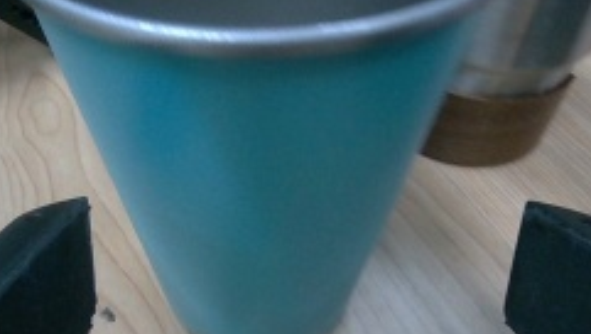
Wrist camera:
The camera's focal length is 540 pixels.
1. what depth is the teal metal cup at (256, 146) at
The teal metal cup at (256, 146) has a depth from the camera of 8.3 centimeters.
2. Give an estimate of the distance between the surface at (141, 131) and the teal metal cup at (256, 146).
The surface at (141, 131) and the teal metal cup at (256, 146) sit about 1.9 centimeters from each other.
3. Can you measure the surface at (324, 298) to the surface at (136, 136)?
Going straight from the surface at (324, 298) to the surface at (136, 136) covers 6.8 centimeters.
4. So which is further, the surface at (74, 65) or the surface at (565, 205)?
Between the surface at (74, 65) and the surface at (565, 205), the more distant from the lens is the surface at (565, 205).
